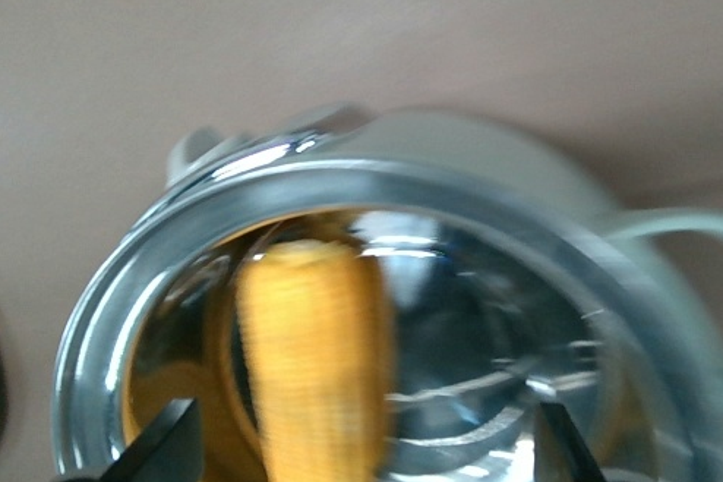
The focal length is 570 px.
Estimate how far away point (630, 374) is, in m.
0.18
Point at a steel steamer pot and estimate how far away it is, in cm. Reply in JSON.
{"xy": [574, 274], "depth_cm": 16.9}
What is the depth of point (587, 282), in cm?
16.9
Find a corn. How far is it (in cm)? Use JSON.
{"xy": [313, 314], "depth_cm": 20.5}
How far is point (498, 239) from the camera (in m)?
0.17
